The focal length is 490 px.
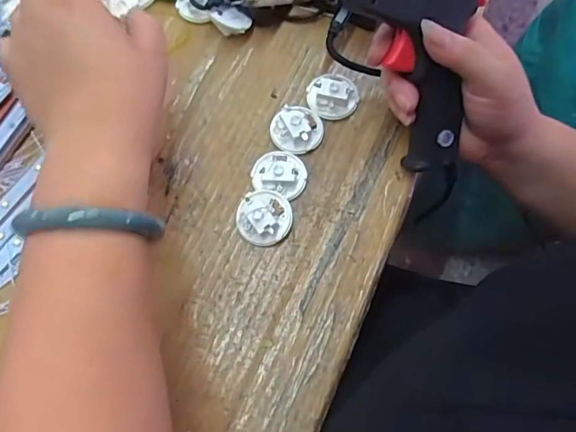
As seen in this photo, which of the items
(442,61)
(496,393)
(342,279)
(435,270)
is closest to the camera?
(496,393)

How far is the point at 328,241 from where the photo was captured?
339mm

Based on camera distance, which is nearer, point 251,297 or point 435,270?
point 251,297

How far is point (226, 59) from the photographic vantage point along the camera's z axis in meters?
0.392

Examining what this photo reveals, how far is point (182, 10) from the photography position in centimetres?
40.1

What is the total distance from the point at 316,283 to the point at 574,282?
0.155m

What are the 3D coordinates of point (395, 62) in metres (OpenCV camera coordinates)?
(0.067, -0.096, 0.306)

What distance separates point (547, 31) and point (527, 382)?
69.1 centimetres

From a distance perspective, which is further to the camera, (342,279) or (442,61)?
(342,279)

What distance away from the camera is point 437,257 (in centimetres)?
114.7

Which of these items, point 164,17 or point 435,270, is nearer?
point 164,17

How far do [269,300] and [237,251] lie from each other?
4.0 cm

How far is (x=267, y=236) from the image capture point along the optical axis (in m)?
0.329

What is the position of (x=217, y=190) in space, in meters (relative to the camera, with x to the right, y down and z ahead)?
(-0.051, -0.018, 0.352)

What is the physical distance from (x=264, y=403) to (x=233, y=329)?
4.9 cm

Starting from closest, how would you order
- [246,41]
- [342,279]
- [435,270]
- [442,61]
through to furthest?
[442,61] < [342,279] < [246,41] < [435,270]

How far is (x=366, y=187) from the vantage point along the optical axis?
35.2 centimetres

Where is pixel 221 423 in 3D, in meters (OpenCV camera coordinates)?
(-0.041, 0.127, 0.300)

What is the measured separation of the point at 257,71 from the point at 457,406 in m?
0.283

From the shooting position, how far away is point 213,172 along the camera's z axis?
1.177 feet

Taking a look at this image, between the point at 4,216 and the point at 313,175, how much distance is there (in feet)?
0.706

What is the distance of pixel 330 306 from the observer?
0.324 m

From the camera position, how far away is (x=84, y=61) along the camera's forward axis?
24.4 cm
